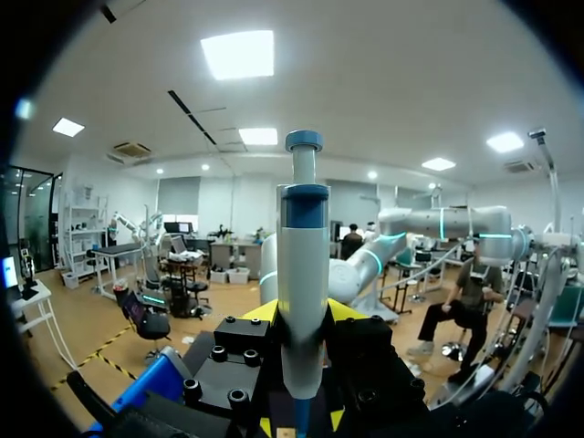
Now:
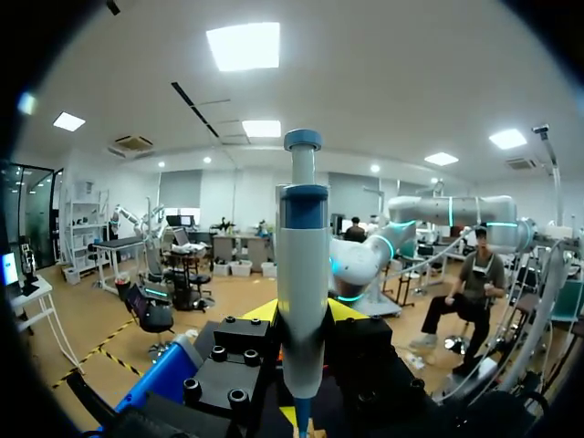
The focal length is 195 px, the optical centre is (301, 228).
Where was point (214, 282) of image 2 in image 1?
[212, 289]
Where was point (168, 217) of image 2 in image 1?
[166, 224]
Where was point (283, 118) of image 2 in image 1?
[279, 125]
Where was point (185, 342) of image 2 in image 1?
[172, 354]
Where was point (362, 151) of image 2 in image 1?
[359, 158]
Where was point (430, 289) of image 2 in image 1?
[428, 296]
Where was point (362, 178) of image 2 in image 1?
[359, 185]
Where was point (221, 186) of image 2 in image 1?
[219, 193]
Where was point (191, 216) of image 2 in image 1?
[189, 223]
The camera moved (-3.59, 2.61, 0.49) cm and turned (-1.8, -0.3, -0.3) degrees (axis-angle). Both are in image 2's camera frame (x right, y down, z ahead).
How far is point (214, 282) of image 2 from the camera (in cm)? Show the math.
In image 1: (212, 289)
Lens distortion: too large to triangulate
Depth by eye ≈ 308.8 cm
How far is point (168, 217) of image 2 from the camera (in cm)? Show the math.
In image 1: (166, 224)
Lens distortion: too large to triangulate
Depth by eye ≈ 474.2 cm
